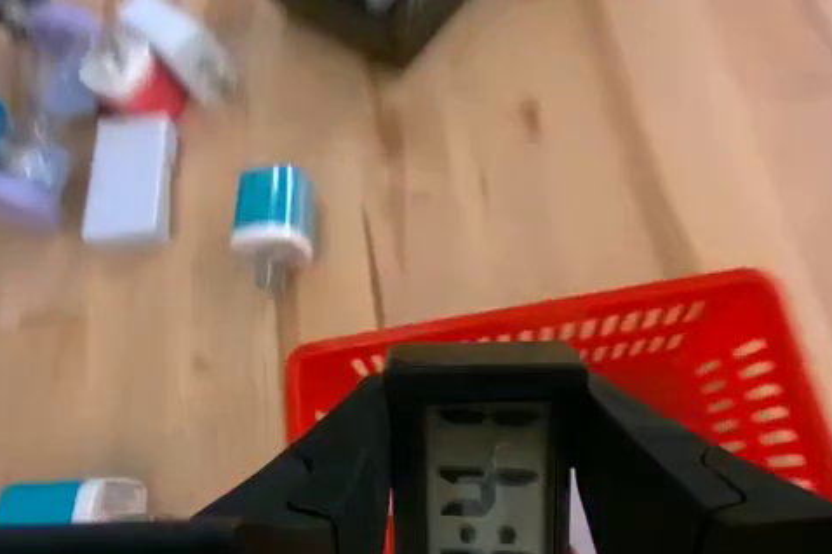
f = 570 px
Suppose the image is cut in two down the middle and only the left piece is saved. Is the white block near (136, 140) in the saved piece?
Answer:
yes
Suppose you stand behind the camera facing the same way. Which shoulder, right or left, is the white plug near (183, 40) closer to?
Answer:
left
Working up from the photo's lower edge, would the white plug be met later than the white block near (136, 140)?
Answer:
yes
